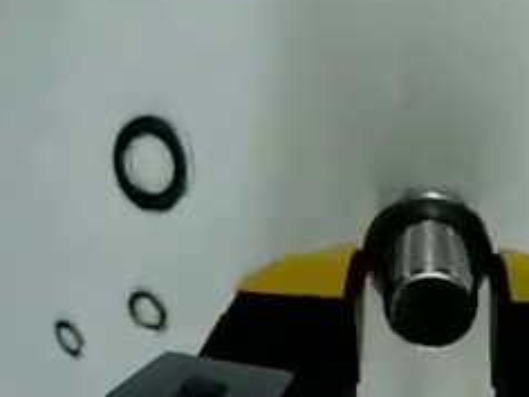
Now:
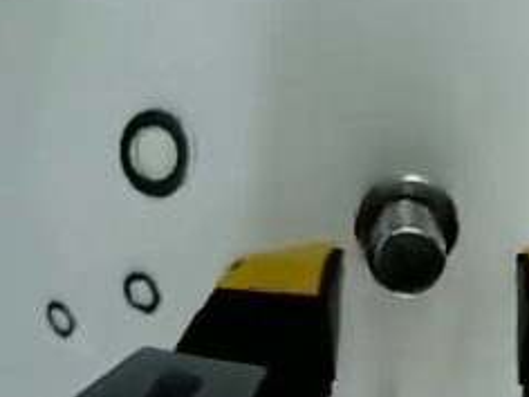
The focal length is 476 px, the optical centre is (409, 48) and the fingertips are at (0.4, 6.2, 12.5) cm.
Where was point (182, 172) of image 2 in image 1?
[181, 184]
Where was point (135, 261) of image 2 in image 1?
[138, 278]
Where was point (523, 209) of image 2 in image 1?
out of view
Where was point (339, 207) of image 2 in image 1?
[350, 217]
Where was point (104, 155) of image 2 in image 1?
[98, 168]
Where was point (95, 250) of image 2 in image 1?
[98, 266]
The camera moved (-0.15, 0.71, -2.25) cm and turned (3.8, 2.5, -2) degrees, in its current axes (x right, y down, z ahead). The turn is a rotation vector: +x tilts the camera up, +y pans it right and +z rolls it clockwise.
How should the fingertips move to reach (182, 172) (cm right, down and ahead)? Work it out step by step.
Match in image 1: (181, 184)
Lens distortion: noticeable, but triangulation still works here
Corrected for the turn = (181, 184) rotated by (-3.8, -2.5, 2) degrees = (144, 214)
Disparity in y = 214 - 172 = 42 px
Pixels from centre = 214 - 48 = 166 px
Depth = (focal length * move down - pixels from centre * move ahead) / disparity = (476 * 0.71 - 166 * (-2.25)) / 42 = (337.96 - (-373.5)) / 42 = 711.46 / 42 = 16.9 cm
Right of the camera ~ -8.9 cm
Down from the camera ~ 4.9 cm
From the fingertips = (right, down, depth) - fingertips = (-8.9, 4.9, 16.9) - (0.4, 6.2, 12.5) = (-9.3, -1.3, 4.4) cm
If I closed now, would that point be between the fingertips? no
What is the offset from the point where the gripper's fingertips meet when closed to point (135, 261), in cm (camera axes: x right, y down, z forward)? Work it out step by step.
Match in image 1: (138, 278)
Lens distortion: too large to triangulate
Estimated depth ~ 16.1 cm
Right of the camera ~ -11.5 cm
Down from the camera ~ 8.9 cm
From the fingertips = (right, down, depth) - fingertips = (-11.5, 8.9, 16.1) - (0.4, 6.2, 12.5) = (-11.9, 2.7, 3.6) cm
If I closed now, would that point be between the fingertips? no
